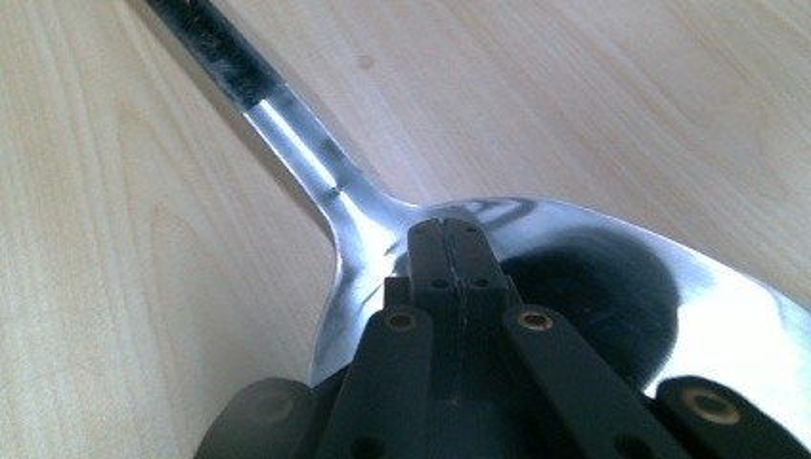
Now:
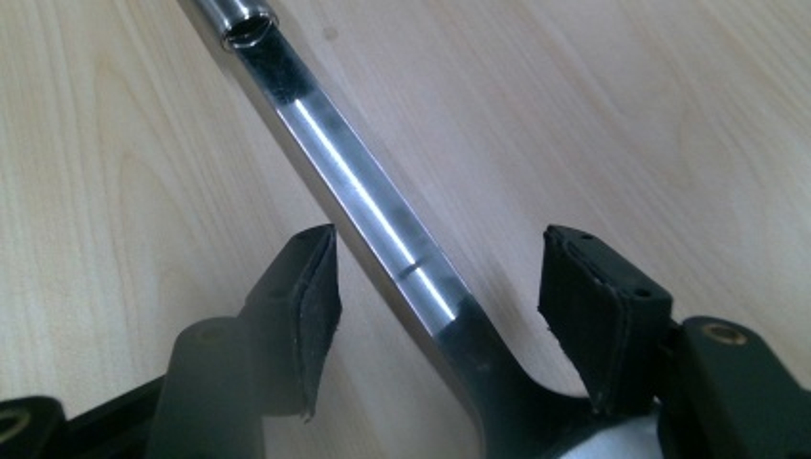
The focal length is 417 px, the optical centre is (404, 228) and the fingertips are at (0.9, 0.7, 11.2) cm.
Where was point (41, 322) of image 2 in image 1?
[72, 408]
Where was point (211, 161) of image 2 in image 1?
[250, 209]
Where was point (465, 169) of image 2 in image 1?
[531, 195]
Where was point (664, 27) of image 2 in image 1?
[721, 28]
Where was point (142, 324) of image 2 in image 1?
[187, 402]
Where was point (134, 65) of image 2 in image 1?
[160, 111]
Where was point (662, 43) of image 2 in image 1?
[722, 44]
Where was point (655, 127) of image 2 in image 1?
[731, 134]
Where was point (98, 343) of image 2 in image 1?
[138, 428]
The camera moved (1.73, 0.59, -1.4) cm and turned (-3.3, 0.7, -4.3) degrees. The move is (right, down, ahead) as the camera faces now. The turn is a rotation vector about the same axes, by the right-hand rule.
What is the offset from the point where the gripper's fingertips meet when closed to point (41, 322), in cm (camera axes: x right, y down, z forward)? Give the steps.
In image 1: (72, 408)
Lens distortion: small
Without the rotation = (72, 408) rotated by (3.3, -0.7, 4.3) degrees = (59, 357)
Parallax in y = 357 - 322 = 35 px
Pixels from centre = 357 - 228 = 129 px
Depth = (focal length * move down - pixels from centre * move ahead) / parallax = (417 * 0.59 - 129 * (-1.4)) / 35 = (246.03 - (-180.6)) / 35 = 426.63 / 35 = 12.2 cm
Right of the camera = (x - centre x) * depth / focal length = (41 - 404) * 12.2 / 417 = -10.6 cm
Down from the camera = (y - centre y) * depth / focal length = (322 - 228) * 12.2 / 417 = 2.8 cm
Offset = (right, down, depth) - fingertips = (-10.6, 2.8, 12.2) - (0.9, 0.7, 11.2) = (-11.5, 2.1, 1.0) cm
Between the fingers? no
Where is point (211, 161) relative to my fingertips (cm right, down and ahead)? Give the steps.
In image 1: (250, 209)
Lens distortion: small
Without the rotation = (250, 209) rotated by (3.3, -0.7, 4.3) degrees = (246, 173)
Parallax in x = 246 - 211 = 35 px
Pixels from centre = 246 - 404 = -158 px
Depth = (focal length * move right - pixels from centre * move ahead) / parallax = (417 * 1.73 - (-158) * (-1.4)) / 35 = (721.41 - 221.2) / 35 = 500.21 / 35 = 14.3 cm
Right of the camera = (x - centre x) * depth / focal length = (211 - 404) * 14.3 / 417 = -6.6 cm
Down from the camera = (y - centre y) * depth / focal length = (161 - 228) * 14.3 / 417 = -2.3 cm
Offset = (right, down, depth) - fingertips = (-6.6, -2.3, 14.3) - (0.9, 0.7, 11.2) = (-7.5, -3.0, 3.1) cm
Between the fingers? no
